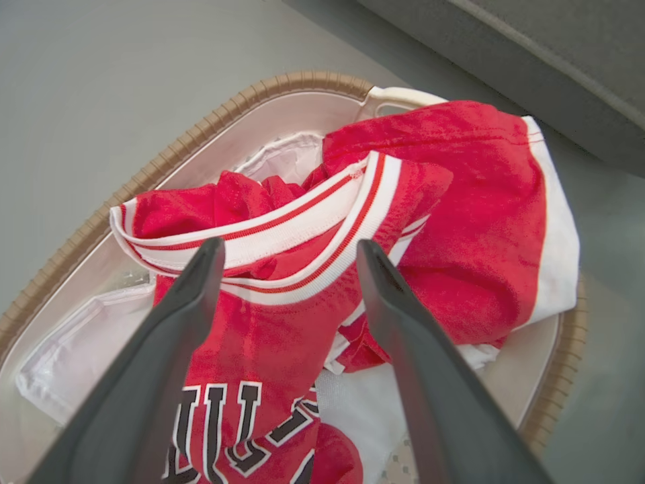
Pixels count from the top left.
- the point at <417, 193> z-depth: 14cm
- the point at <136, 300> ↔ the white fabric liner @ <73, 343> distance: 5cm
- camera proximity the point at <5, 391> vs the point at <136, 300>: the point at <5, 391>
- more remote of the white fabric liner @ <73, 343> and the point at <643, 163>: the point at <643, 163>
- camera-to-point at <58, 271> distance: 17cm
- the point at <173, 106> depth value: 36cm
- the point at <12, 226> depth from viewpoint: 29cm
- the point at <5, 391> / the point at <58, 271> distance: 7cm
